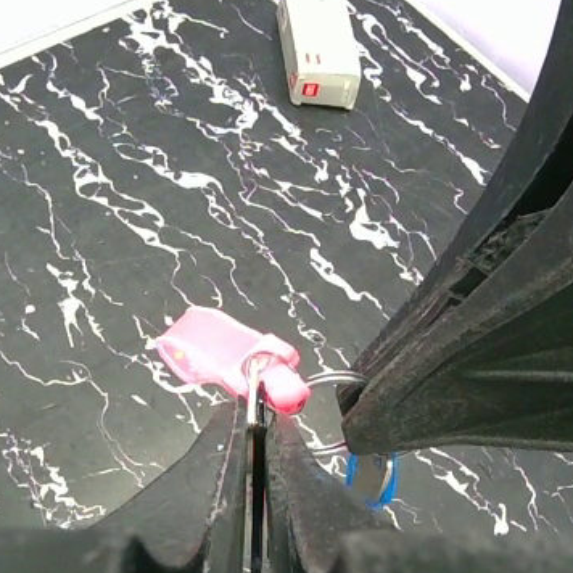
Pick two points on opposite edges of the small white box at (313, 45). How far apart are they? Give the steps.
Actual span ~ 6.2 cm
Endpoints: (282, 51), (355, 39)
Span in pixels = sqrt((355 - 282)**2 + (51 - 39)**2) = 74 px
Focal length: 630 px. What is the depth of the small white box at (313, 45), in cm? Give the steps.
Distance from the camera = focal length * actual span / span in pixels = 630 * 6.2 / 74 = 52.8 cm
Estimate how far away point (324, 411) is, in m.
0.419
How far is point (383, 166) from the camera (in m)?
0.522
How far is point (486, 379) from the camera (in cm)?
14.5
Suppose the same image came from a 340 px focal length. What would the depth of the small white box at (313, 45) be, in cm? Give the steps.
Distance from the camera = focal length * actual span / span in pixels = 340 * 6.2 / 74 = 28.5 cm
